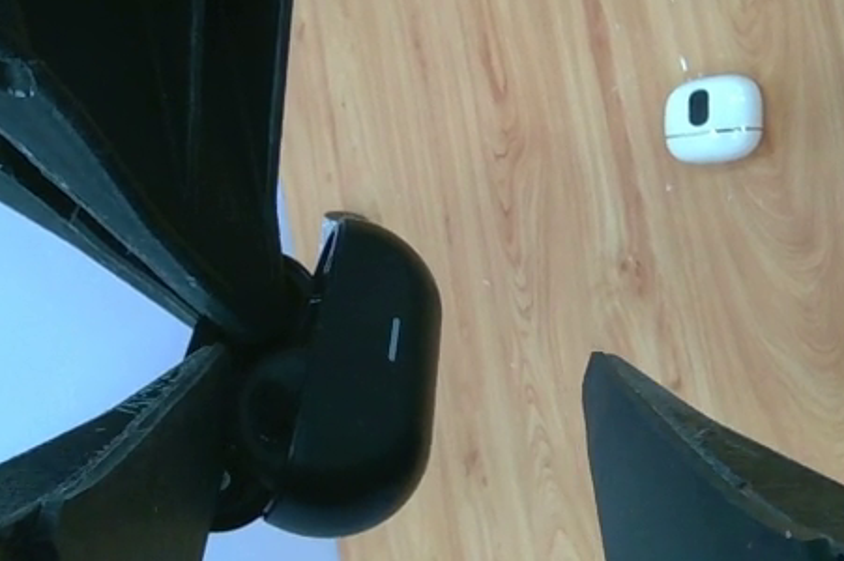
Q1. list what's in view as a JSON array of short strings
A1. ["wood-grain surface", "small white rounded case", "black rounded object with a grey mark", "dark gripper fingers"]

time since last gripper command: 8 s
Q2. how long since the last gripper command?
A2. 8 s

Q3. The spot seen at (713,120), left of the hand or right of it? Answer in a sentence.
A3. For the spot seen at (713,120), it's right.

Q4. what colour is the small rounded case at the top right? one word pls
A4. White

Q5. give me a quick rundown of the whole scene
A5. A camera looks down at a light wood-grain surface with a small white rounded case at the upper right. A larger black rounded object with a short grey mark sits left of centre, next to other dark parts. Dark gripper fingers poke in from the lower left and lower right.

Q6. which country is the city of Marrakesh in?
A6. Marrakesh is in Morocco.

Q7. how far do the fingers have to go forward to get to the spot seen at (713,120)
Give it in cm. Tell me briefly.
A7. Around 24.5 cm forward.

